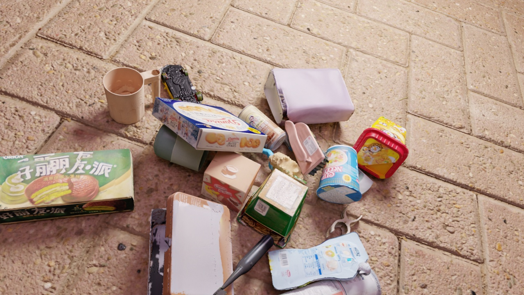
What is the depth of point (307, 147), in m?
0.829
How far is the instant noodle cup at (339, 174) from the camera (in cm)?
84.5
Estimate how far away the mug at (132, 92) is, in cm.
85.2
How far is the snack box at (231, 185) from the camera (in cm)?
78.4
